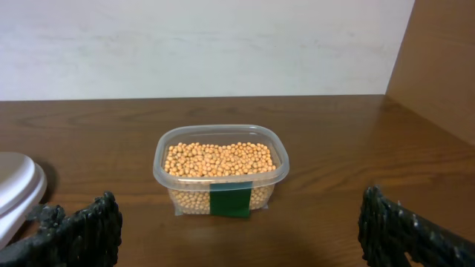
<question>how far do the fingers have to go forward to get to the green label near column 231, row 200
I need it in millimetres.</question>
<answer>148</answer>
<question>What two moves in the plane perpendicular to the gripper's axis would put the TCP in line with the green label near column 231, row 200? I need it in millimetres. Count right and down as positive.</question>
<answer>-5, 116</answer>
